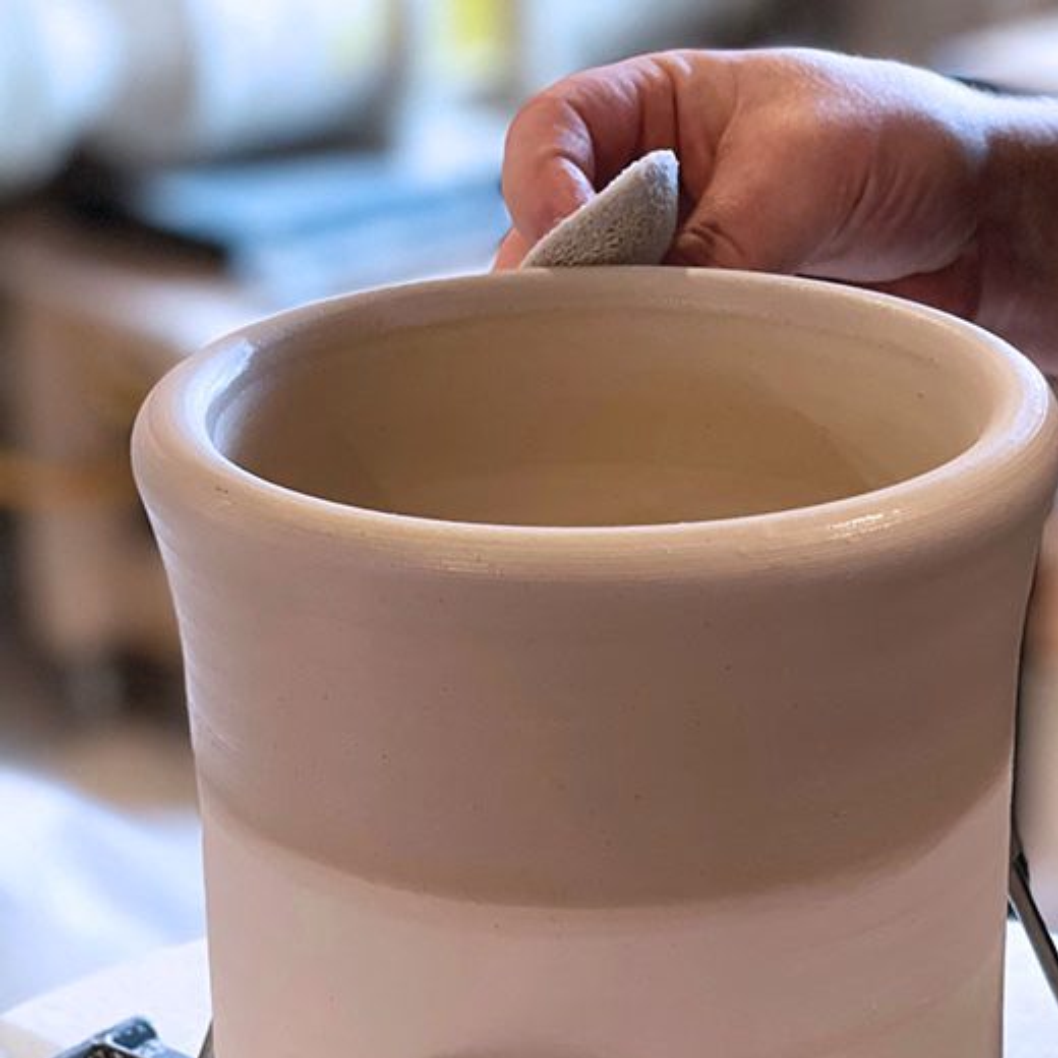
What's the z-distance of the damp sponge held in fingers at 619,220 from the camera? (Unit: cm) roughly 76.7 centimeters
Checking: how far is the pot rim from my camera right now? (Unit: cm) roughly 62.4 centimeters
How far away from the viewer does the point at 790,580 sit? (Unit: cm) roughly 62.9 centimeters
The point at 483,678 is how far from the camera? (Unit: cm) roughly 63.6 centimeters
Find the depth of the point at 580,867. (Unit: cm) roughly 65.2 centimeters
